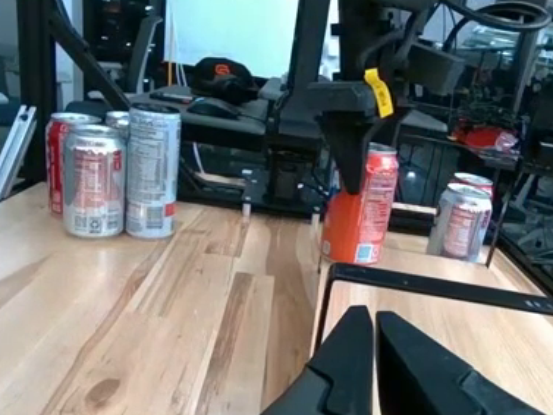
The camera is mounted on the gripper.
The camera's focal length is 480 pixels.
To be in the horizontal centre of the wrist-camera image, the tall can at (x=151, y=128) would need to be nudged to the right.
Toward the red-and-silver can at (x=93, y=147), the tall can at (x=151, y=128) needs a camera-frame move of 59 millimetres left, 24 millimetres down and 14 millimetres back.
